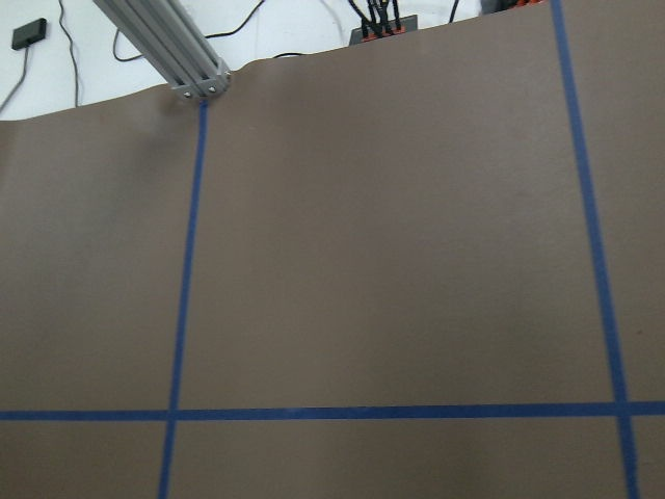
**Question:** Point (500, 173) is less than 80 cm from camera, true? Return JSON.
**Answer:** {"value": true}

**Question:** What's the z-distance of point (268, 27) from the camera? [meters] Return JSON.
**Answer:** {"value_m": 0.744}

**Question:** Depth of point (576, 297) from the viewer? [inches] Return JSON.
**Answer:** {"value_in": 15.7}

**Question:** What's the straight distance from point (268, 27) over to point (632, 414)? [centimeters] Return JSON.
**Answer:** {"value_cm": 68.7}

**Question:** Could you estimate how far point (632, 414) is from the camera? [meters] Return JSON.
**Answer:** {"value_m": 0.362}

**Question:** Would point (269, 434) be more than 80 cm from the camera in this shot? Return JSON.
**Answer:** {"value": false}

